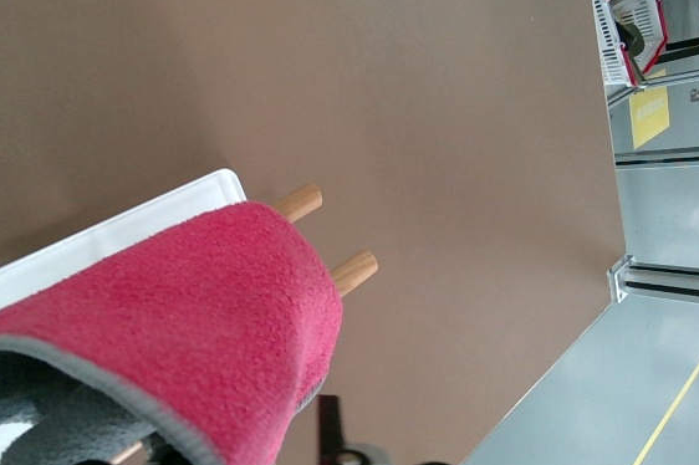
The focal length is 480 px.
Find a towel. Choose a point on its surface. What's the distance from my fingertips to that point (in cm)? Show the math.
Where the fingertips would meet: at (279, 422), depth ≈ 16.4 cm
Towel: at (194, 337), depth ≈ 12.0 cm
Ahead = object depth - fingertip depth = 12.0 - 16.4 = -4.4 cm
Right of the fingertips ≈ -1.8 cm
Down from the fingertips ≈ -3.8 cm
Distance = √(ahead² + right² + down²) = √((-4.4)² + (-1.8)² + (-3.8)²) = 6.1 cm
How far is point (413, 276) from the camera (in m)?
0.453
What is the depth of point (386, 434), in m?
0.442
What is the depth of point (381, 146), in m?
0.421
